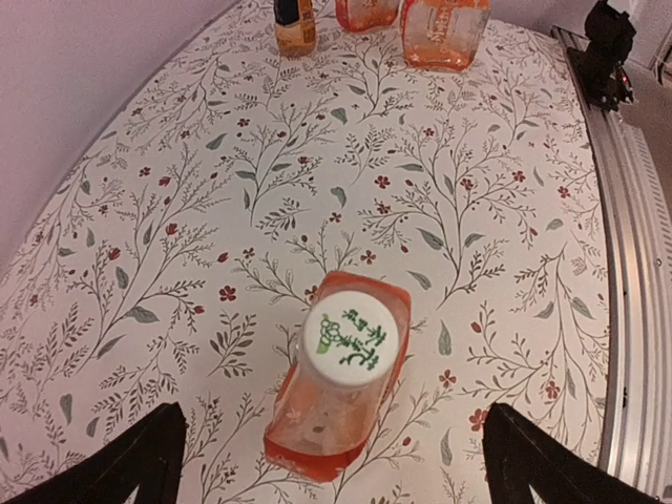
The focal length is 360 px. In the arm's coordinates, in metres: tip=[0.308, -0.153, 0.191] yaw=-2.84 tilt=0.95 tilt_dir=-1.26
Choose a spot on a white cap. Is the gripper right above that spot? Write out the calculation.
White cap: pixel (349, 345)
Going straight down, the gripper lands at: (336, 428)
Offset right in the picture ≈ 0.004 m
Offset up in the picture ≈ 0.024 m
Picture right, in the arm's axes = (cos(yaw), sin(yaw)) = (cos(-2.84), sin(-2.84)) = (-0.955, -0.297)
Picture up, in the arm's axes = (-sin(yaw), cos(yaw)) = (0.297, -0.955)
Move = offset right × picture right + offset up × picture up = 0.004 × (-0.955, -0.297) + 0.024 × (0.297, -0.955) = (0.003, -0.024) m
Target = tip + move = (0.308, -0.153) + (0.003, -0.024) = (0.311, -0.177) m
Length of the move = √(0.003² + (-0.024)²) = 0.024 m
Lined up (within 0.02 m)? 0.024 ≥ 0.02, so no
